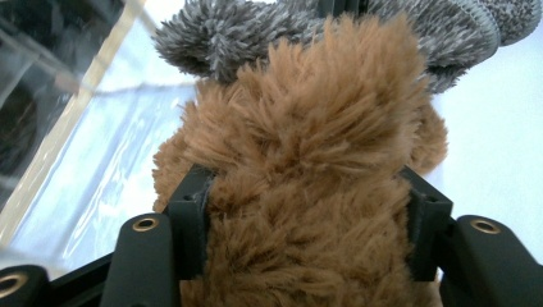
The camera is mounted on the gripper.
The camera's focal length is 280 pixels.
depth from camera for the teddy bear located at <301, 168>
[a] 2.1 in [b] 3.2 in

b

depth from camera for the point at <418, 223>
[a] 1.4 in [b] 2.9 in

b

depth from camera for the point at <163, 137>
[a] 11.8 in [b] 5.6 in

a

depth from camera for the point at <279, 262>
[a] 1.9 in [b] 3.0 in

b

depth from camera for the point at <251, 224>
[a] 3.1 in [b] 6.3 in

a

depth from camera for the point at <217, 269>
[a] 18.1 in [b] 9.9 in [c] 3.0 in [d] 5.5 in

c

